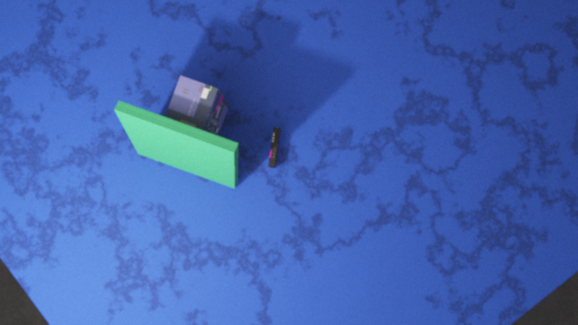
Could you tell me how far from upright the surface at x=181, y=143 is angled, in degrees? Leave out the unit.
18
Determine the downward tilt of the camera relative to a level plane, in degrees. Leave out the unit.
87
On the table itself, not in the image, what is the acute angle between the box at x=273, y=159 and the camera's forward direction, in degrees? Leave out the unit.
13
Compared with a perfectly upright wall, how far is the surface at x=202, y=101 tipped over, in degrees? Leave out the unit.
90
